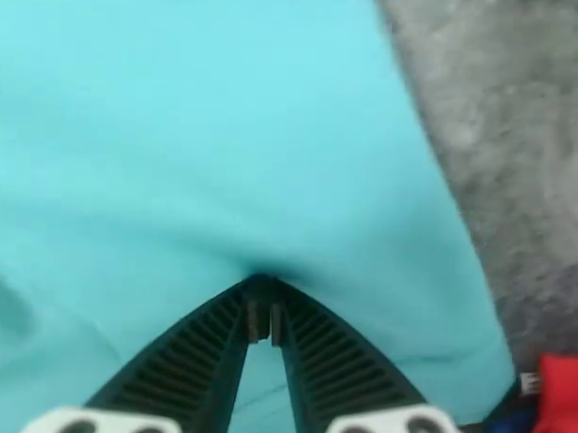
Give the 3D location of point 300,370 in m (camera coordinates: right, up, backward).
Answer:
(0.002, -0.034, -0.093)

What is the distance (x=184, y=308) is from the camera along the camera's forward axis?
0.13 meters

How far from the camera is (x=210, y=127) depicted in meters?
0.11

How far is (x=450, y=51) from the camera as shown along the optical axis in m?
0.11

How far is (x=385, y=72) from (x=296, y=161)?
3.2cm

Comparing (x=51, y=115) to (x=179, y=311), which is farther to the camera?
(x=179, y=311)

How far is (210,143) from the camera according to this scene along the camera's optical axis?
110 mm

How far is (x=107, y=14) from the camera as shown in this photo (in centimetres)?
9.8

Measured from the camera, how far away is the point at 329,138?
0.366 feet

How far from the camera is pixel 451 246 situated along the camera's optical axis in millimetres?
126

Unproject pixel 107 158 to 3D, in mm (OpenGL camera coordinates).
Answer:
(-47, 15, -112)

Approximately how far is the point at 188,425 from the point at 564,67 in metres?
0.12

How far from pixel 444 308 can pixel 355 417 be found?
0.222 ft

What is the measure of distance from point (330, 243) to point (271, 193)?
23 millimetres

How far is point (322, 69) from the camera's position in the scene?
105 mm

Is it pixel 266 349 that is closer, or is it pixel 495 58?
pixel 495 58
